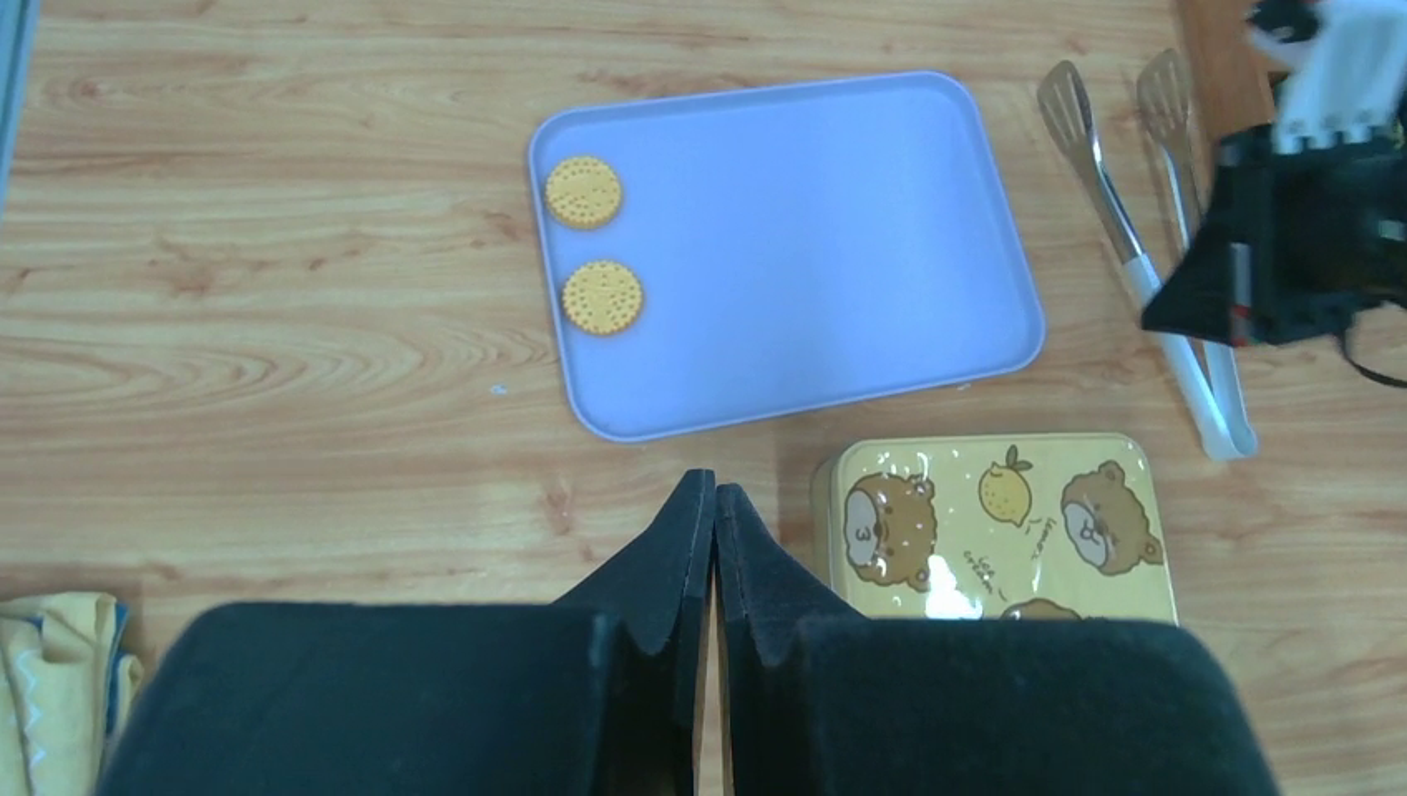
Is the tray nearer to the camera than the yellow cloth, or the other way round? Reply in plain English.

The yellow cloth is nearer the lens.

how long is the tray actually, not in the image
I need it in metres. Reply in plain English.

I make the tray about 0.314 m.

Width of the tray greater than 0.1 m? Yes or no?

Yes.

